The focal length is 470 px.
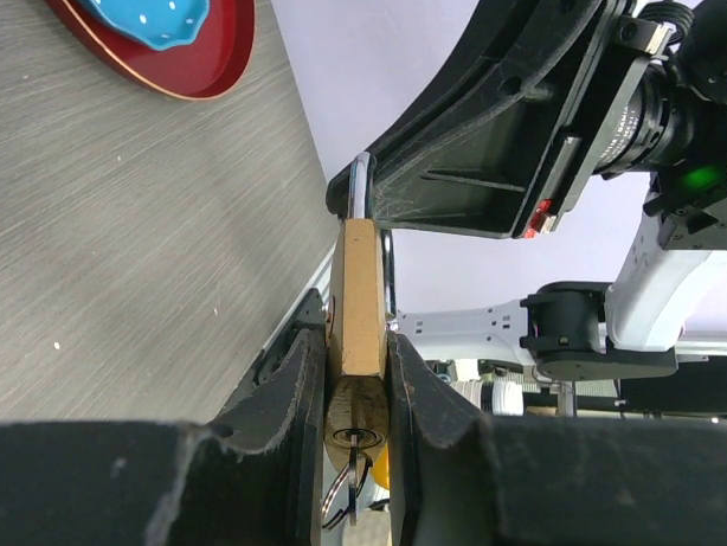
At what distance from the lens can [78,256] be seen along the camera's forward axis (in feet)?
1.266

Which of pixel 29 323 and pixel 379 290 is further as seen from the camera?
pixel 29 323

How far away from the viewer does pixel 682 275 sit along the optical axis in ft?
1.172

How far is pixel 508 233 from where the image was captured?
202 millimetres

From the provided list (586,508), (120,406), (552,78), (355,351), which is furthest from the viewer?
(120,406)

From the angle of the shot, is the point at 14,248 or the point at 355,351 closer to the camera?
the point at 355,351

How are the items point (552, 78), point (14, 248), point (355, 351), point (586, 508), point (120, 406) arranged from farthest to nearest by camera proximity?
point (120, 406)
point (14, 248)
point (552, 78)
point (355, 351)
point (586, 508)

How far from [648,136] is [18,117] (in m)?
0.416

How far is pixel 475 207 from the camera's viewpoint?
0.656ft

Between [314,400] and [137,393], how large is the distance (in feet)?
1.303

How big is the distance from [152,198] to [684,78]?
436 mm

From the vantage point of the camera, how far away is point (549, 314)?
483 millimetres

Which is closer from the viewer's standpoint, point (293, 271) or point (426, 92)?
point (426, 92)

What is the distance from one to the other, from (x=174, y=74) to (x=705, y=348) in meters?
0.932

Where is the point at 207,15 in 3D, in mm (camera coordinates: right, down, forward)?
(-180, -296, 535)

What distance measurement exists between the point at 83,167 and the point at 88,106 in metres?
0.055

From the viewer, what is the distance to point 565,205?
202mm

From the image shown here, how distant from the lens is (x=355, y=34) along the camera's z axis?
697 mm

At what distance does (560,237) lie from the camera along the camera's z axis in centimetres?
79.2

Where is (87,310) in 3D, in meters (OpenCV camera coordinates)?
(-0.233, 0.032, 0.391)

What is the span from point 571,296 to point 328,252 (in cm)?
43.9

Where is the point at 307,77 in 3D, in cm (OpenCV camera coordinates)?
(-9.0, -31.1, 74.1)

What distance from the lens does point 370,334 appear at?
0.117m
